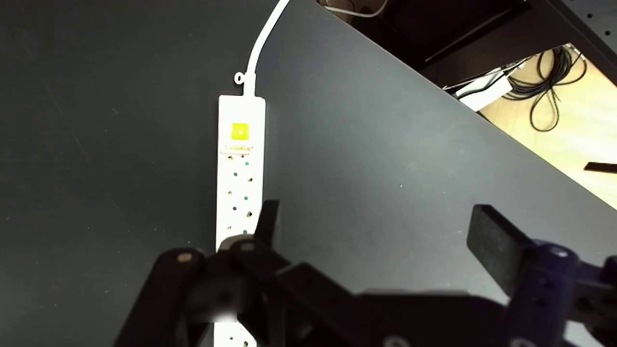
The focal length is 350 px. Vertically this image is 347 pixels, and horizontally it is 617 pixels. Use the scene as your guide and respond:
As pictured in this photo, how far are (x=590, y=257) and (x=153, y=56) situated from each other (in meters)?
0.62

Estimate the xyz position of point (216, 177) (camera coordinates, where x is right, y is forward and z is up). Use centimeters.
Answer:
(-11.9, 44.7, -0.3)

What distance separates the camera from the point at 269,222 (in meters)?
0.13

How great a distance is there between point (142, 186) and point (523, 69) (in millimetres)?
1324

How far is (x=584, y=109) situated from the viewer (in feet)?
4.18

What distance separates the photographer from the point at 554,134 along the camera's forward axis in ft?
4.21

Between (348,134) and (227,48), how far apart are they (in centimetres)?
18.1

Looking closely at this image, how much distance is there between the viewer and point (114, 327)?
473 millimetres

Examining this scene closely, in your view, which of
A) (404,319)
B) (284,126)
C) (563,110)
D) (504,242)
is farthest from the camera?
(563,110)

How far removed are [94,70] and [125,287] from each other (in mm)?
279

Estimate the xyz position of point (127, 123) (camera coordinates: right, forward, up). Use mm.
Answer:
(-227, 439, 65)

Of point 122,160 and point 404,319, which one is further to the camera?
point 122,160

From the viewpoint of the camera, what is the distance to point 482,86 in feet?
3.97

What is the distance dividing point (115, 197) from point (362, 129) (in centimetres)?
32.4

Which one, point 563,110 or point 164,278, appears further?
point 563,110

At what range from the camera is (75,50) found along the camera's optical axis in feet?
1.41

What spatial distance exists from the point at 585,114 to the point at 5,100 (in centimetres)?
160.8

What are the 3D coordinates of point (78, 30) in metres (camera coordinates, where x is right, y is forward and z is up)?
(-0.281, 0.428, 0.176)

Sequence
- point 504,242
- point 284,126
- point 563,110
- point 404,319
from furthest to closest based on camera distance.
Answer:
1. point 563,110
2. point 284,126
3. point 504,242
4. point 404,319

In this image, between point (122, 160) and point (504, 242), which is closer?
point (504, 242)

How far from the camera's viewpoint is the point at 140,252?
1.508ft

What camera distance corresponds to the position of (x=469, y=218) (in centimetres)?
46.0

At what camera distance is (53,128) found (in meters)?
0.44
